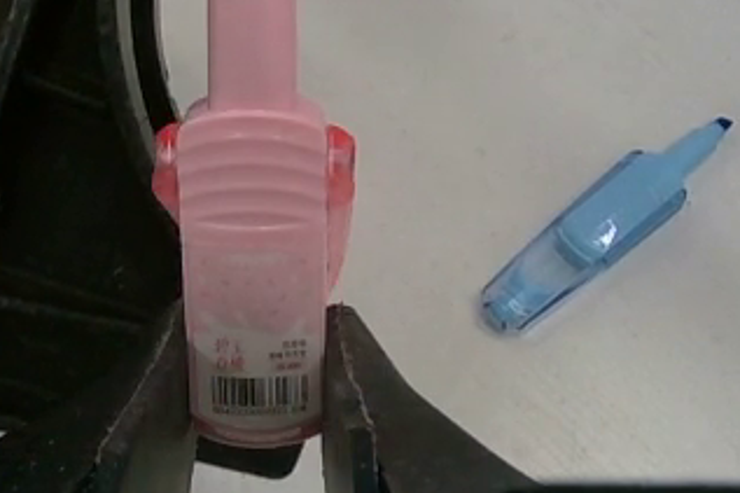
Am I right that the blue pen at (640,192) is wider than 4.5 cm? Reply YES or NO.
NO
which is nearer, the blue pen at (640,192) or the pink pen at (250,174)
Should be the pink pen.
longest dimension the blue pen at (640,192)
11.9 cm, roughly.
